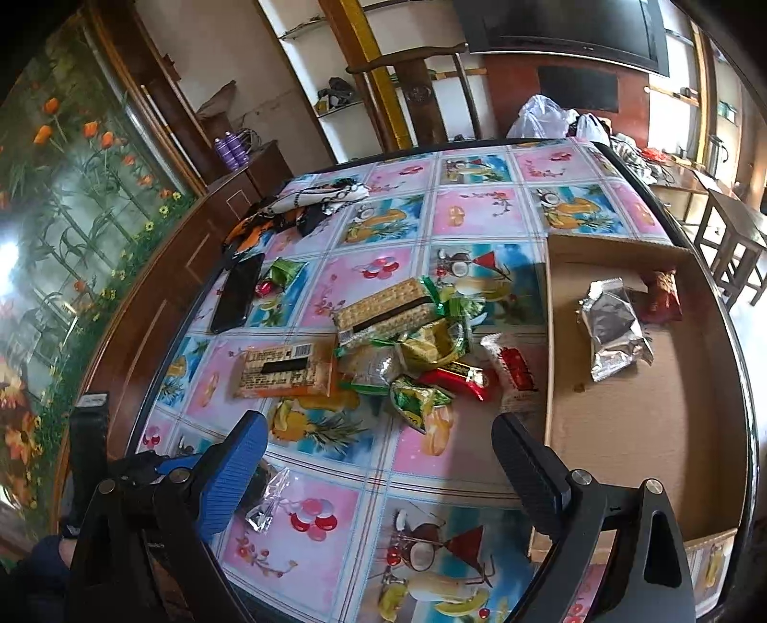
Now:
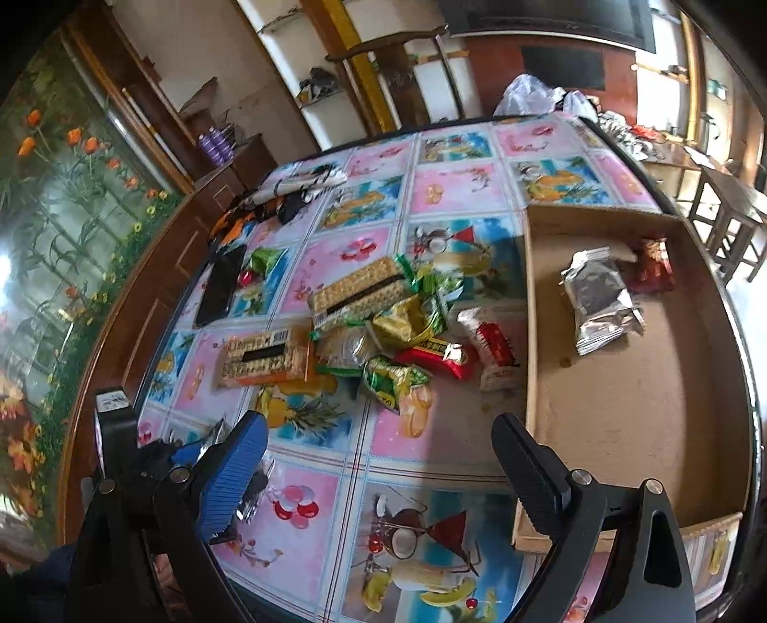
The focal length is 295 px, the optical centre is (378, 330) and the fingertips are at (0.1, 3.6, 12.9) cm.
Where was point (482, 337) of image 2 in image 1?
[504, 362]
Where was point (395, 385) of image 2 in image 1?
[421, 405]
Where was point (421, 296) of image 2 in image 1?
[448, 321]
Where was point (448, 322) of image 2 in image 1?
[471, 345]
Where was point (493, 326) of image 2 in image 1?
[513, 351]
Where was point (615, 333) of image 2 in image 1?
[626, 361]
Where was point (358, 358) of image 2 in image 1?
[384, 377]
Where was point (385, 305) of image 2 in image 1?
[410, 327]
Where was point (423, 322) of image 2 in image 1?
[449, 345]
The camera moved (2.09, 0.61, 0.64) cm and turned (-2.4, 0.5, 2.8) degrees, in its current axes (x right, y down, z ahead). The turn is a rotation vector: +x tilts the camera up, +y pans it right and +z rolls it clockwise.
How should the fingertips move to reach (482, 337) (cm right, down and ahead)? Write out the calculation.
Same point in image 1: (504, 362)
Lens distortion: too large to triangulate
Depth by eye ≈ 22.3 cm
Right of the camera ≈ 8.3 cm
Down from the camera ≈ 0.5 cm
Offset = (right, down, depth) - fingertips = (8.3, 0.5, 22.3) - (0.1, 3.6, 12.9) = (8.2, -3.1, 9.4) cm
Between the fingers? no
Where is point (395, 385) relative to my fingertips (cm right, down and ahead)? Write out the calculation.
Same point in image 1: (421, 405)
Lens distortion: too large to triangulate
Depth by eye ≈ 21.0 cm
Right of the camera = (x - centre x) · depth / focal length = (395 - 378) · 21.0 / 295 = 1.2 cm
Down from the camera = (y - centre y) · depth / focal length = (385 - 330) · 21.0 / 295 = 3.9 cm
Offset = (right, down, depth) - fingertips = (1.2, 3.9, 21.0) - (0.1, 3.6, 12.9) = (1.1, 0.3, 8.1) cm
Between the fingers? no
